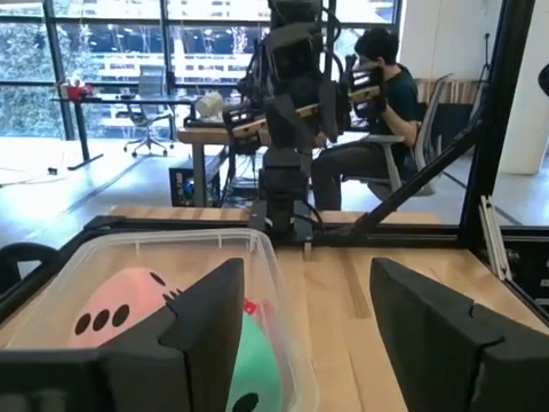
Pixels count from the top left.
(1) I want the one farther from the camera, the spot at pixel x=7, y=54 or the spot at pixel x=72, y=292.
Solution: spot at pixel x=7, y=54
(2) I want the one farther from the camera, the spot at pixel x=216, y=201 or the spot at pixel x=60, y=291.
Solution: spot at pixel x=216, y=201
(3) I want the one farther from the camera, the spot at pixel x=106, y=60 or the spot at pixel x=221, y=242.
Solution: spot at pixel x=106, y=60
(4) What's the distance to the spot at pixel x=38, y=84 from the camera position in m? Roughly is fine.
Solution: 4.3
